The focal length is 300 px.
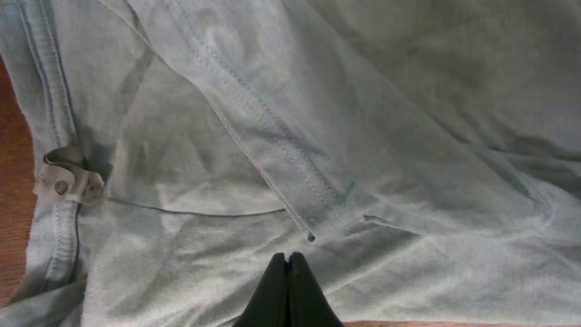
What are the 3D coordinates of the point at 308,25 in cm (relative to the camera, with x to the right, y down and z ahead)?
(0.8, -6.7, 14.2)

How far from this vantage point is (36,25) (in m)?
0.138

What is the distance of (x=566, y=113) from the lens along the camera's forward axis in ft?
0.516

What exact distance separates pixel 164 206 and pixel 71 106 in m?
0.067

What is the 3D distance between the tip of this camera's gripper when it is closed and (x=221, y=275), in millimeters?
69

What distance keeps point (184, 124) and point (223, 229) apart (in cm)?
5.6

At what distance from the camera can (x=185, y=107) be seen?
0.146m

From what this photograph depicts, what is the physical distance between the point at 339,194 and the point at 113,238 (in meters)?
0.116

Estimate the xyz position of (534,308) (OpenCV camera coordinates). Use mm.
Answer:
(137, 81, 164)

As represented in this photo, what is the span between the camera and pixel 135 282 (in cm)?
14.8

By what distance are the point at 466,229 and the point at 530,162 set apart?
0.051m

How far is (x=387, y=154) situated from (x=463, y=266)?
0.251 feet

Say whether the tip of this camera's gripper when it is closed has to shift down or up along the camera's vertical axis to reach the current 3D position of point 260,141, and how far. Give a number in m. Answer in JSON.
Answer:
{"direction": "up", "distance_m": 0.045}

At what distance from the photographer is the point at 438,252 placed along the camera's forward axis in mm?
158

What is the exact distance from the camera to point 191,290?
150 mm

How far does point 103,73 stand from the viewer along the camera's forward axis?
0.468 ft

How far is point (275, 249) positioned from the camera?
0.152 metres

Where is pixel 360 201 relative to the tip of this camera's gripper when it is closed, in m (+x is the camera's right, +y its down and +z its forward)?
(0.036, -0.015, 0.055)

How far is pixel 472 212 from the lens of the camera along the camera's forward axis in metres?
0.150

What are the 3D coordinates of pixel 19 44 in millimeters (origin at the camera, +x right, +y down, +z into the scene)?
(-129, -57, 139)

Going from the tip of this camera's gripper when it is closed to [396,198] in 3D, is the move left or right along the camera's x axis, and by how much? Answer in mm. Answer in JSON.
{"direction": "right", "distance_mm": 54}

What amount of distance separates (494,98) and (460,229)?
71 millimetres
